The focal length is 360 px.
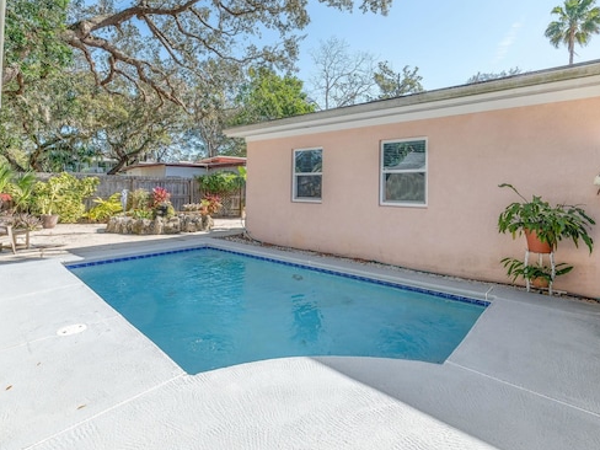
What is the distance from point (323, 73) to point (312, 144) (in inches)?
730

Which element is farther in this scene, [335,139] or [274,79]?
[274,79]

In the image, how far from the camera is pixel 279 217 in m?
9.86

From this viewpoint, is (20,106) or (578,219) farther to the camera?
(20,106)

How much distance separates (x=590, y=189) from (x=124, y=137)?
23.3 meters

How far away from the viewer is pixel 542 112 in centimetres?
579

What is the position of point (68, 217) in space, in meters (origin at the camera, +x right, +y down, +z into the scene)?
(-8.80, -0.31, 13.37)

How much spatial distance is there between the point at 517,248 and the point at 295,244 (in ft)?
16.5

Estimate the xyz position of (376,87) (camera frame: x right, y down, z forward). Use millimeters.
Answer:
(5522, -9950, 25737)

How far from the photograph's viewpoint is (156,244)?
376 inches

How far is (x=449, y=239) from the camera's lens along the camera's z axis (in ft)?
22.5

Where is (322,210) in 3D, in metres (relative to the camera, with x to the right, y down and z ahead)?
(0.54, -0.36, 8.84)

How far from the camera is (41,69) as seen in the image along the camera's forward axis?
779cm

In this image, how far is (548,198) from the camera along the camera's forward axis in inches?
230

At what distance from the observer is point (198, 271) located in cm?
785

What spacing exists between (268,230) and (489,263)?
18.6ft

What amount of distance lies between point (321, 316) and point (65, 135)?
2103 cm

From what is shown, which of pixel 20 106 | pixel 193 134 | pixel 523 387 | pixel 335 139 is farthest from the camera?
pixel 193 134

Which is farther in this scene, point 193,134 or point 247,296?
point 193,134

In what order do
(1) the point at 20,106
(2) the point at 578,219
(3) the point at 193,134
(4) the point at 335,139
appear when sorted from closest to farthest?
1. (2) the point at 578,219
2. (4) the point at 335,139
3. (1) the point at 20,106
4. (3) the point at 193,134

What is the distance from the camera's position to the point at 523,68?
2748 cm

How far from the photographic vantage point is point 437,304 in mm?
5831

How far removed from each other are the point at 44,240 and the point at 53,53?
504cm
